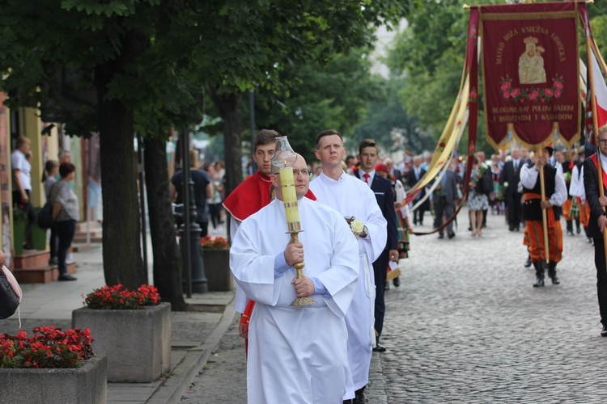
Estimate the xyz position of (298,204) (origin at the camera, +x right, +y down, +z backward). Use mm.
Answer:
(-28, 11, -5723)

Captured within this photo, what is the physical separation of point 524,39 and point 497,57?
0.41m

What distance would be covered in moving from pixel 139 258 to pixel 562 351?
13.4ft

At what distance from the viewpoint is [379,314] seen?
9.70m

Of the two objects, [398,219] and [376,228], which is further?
[398,219]

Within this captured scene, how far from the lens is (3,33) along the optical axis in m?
8.99

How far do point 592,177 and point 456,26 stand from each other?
34.9m

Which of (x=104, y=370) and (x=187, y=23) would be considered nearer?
(x=104, y=370)

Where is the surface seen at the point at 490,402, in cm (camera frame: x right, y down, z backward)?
(133, 143, -755)

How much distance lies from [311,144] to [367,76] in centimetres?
559

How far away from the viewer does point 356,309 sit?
25.1 ft

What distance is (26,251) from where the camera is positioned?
17.3 m

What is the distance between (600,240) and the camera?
10.2m

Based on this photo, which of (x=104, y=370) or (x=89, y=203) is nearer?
(x=104, y=370)

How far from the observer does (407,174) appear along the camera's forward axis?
31.2m

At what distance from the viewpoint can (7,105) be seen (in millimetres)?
11203

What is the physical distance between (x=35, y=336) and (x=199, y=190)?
11.9 metres

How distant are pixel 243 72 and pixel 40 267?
27.7 feet

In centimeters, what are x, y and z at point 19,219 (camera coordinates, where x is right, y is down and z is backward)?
(-455, 28, -1694)

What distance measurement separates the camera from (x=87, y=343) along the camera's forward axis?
20.7 ft

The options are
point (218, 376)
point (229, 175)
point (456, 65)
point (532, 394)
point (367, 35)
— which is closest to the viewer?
point (532, 394)

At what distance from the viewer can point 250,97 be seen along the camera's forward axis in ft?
74.5

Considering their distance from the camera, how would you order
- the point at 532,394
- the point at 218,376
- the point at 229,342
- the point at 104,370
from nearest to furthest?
the point at 104,370, the point at 532,394, the point at 218,376, the point at 229,342
